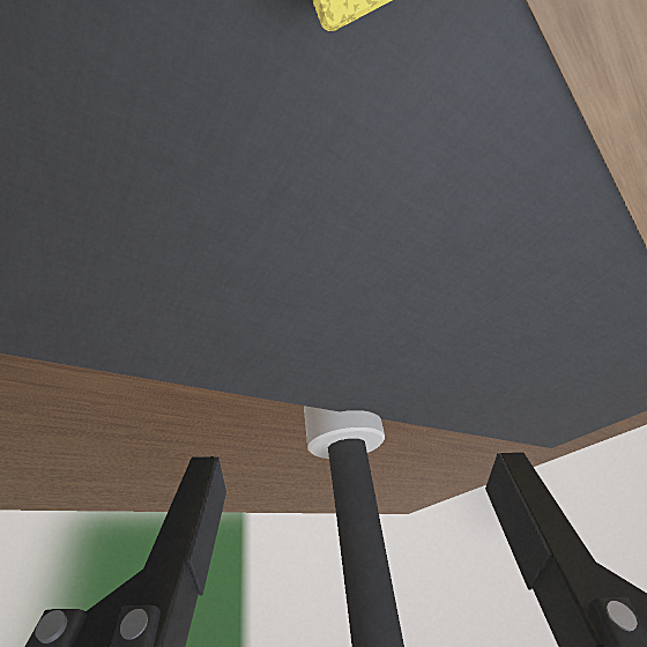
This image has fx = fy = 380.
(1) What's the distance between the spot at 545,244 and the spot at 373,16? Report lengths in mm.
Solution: Approximately 177 millimetres.
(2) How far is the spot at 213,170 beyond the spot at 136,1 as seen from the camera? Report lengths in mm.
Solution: Close to 51 millimetres.
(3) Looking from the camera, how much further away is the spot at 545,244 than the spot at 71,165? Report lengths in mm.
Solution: Something like 76 millimetres.
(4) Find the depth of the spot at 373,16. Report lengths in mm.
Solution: Its depth is about 142 millimetres.
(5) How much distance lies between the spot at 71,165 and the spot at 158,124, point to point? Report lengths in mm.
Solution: 47 millimetres or so.
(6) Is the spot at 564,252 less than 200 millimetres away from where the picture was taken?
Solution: nope
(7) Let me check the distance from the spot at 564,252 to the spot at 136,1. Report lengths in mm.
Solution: Somewhere around 267 millimetres.
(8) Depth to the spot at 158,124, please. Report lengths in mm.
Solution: Close to 162 millimetres.
